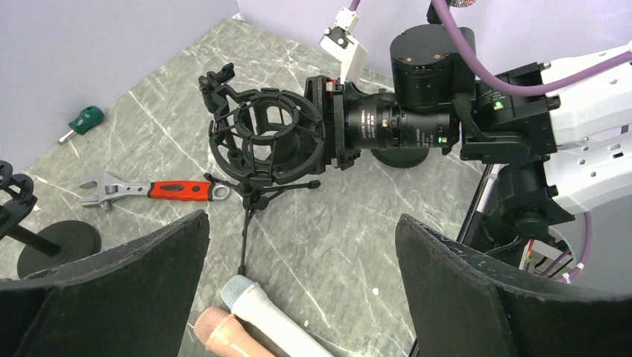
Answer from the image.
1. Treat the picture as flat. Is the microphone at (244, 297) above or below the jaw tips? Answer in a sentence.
In the picture, the microphone at (244, 297) is below the jaw tips.
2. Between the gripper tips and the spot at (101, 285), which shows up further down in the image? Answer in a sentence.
The spot at (101, 285) is further down in the image.
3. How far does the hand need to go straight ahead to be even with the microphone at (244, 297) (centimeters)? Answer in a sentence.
The along-axis distance from the fingertips to the microphone at (244, 297) works out to 6.0 centimeters.
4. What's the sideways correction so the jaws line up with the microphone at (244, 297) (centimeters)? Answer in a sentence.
The sideways correction needed to align the end effector with the microphone at (244, 297) is 8.4 centimeters left.
